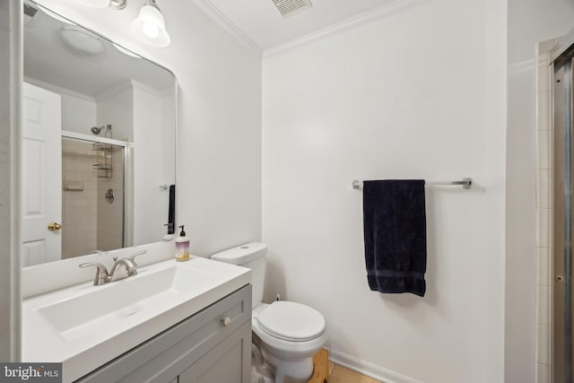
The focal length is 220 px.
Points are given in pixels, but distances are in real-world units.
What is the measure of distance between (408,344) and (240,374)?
1.01m

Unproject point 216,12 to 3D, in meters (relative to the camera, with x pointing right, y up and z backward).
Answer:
(-0.45, 1.15, -1.44)

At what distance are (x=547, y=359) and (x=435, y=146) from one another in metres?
1.05

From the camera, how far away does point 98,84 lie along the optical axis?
97 centimetres

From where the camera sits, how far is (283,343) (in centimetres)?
117

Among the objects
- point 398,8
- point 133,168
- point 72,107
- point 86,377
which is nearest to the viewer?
point 86,377

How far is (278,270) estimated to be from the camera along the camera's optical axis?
179cm

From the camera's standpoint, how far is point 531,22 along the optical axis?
993 mm

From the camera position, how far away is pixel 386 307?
1408 mm

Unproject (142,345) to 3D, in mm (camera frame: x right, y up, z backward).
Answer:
(-409, -436, -632)

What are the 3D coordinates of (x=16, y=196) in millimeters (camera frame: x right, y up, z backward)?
(-392, -8, -324)

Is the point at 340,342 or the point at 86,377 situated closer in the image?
the point at 86,377

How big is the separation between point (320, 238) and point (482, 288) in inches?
36.3

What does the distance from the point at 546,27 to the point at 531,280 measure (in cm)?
110

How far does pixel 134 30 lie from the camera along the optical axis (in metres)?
1.05

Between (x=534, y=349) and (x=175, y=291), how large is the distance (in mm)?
1610

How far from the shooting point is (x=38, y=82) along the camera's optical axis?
2.67ft

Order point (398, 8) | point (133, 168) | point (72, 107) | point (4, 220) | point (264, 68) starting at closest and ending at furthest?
point (4, 220) → point (72, 107) → point (133, 168) → point (398, 8) → point (264, 68)

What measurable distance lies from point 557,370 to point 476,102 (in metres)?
1.24

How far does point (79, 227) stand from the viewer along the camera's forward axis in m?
0.90

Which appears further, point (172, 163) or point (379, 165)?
point (379, 165)

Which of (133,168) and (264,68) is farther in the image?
(264,68)

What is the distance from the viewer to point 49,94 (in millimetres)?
841
